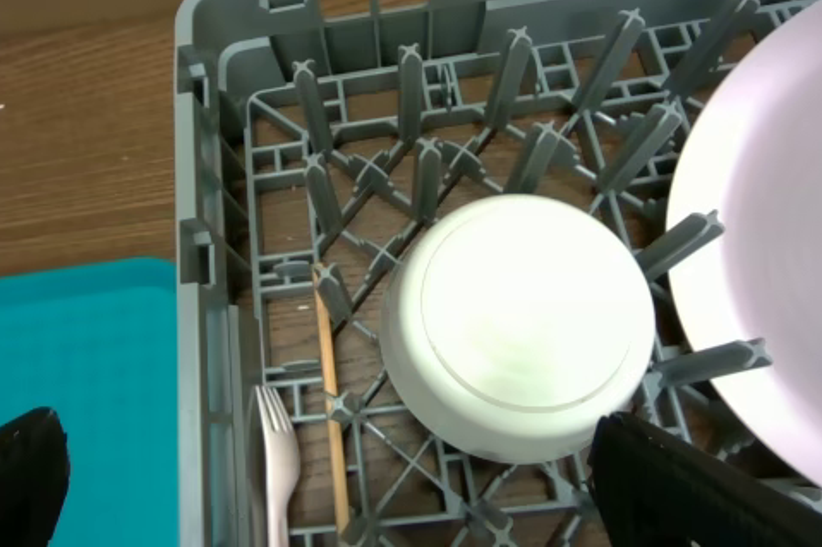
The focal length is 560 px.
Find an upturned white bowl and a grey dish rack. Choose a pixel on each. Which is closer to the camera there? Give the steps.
Upturned white bowl: at (527, 328), depth: about 21.3 cm
Grey dish rack: at (206, 187), depth: about 26.7 cm
Depths: 21.3 < 26.7
Answer: upturned white bowl
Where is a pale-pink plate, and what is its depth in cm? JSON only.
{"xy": [798, 256], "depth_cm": 23.6}
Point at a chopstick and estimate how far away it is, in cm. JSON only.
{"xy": [332, 384], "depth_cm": 28.9}
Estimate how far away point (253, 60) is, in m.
0.329
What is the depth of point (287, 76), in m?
0.348
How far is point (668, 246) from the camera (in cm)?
24.6
